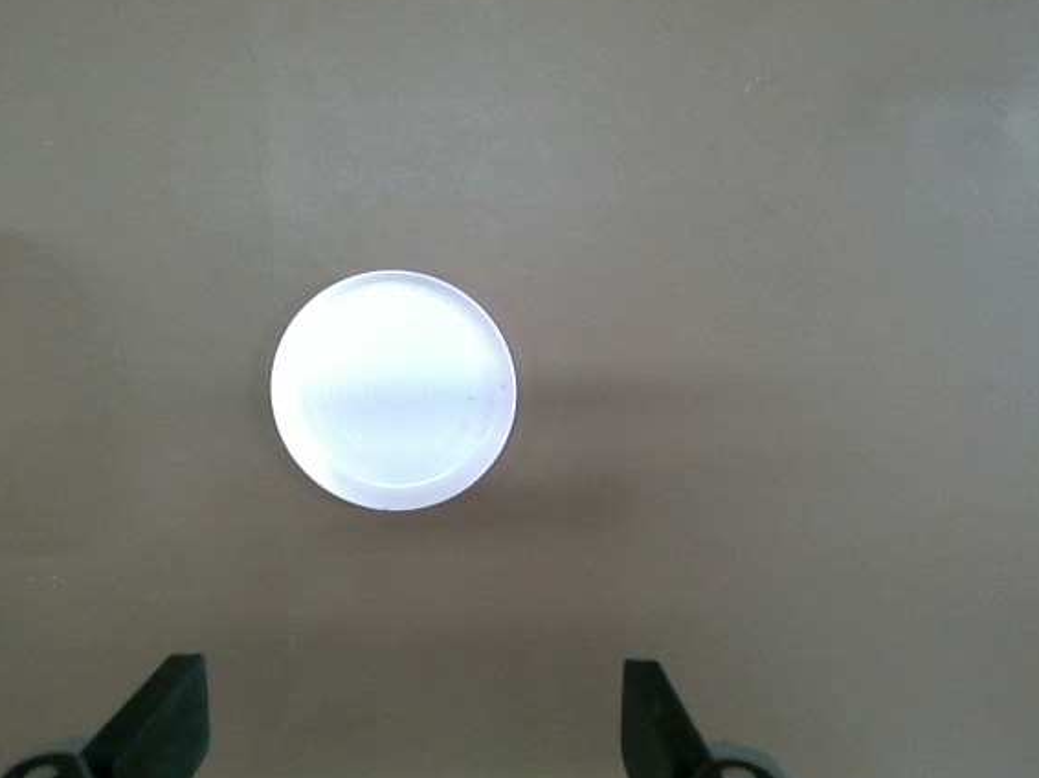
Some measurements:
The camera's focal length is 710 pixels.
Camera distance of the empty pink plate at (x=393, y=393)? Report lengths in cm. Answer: 55.1 cm
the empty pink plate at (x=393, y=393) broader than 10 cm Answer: Yep
